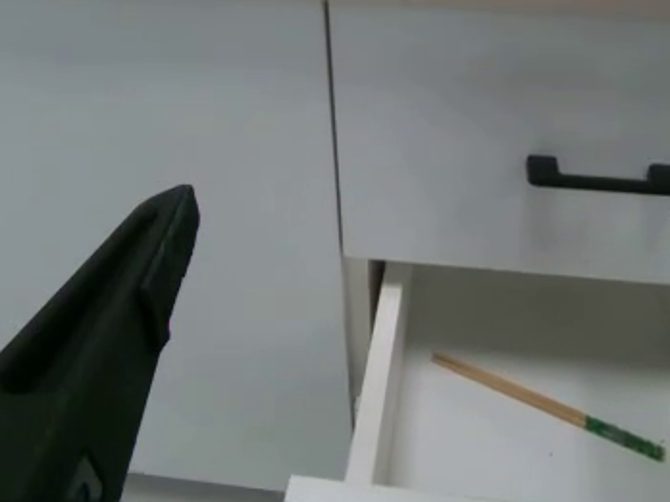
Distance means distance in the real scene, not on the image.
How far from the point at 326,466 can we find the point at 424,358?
0.184m

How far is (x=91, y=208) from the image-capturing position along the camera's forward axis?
523 mm

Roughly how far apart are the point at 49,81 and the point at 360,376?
1.179 feet

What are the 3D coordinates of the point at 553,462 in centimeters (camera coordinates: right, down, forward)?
(19.8, 19.2, 55.3)

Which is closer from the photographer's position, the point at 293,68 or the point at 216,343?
the point at 293,68

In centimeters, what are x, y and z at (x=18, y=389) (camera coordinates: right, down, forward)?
(-4.0, 1.8, 8.6)

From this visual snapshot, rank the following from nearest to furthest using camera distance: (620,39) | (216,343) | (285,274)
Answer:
(620,39), (285,274), (216,343)

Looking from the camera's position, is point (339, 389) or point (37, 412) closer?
point (37, 412)

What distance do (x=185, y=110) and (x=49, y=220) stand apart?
179mm

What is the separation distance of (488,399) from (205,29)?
0.415m

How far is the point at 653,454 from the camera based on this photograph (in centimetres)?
54.7

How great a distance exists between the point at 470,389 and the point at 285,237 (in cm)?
25.0

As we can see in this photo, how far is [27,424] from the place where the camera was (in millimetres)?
78

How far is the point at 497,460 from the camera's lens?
0.558m

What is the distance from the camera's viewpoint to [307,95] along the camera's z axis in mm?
416

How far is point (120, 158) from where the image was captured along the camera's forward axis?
48.4 centimetres

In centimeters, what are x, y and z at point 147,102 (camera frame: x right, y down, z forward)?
(-12.6, -10.1, 44.4)

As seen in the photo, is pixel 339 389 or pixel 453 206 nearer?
pixel 453 206

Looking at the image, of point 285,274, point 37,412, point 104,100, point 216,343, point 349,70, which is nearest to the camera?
point 37,412

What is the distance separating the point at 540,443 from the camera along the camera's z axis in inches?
22.26

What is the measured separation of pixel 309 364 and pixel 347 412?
0.078m

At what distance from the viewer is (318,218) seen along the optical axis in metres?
0.485

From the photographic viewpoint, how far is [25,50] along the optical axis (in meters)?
0.437
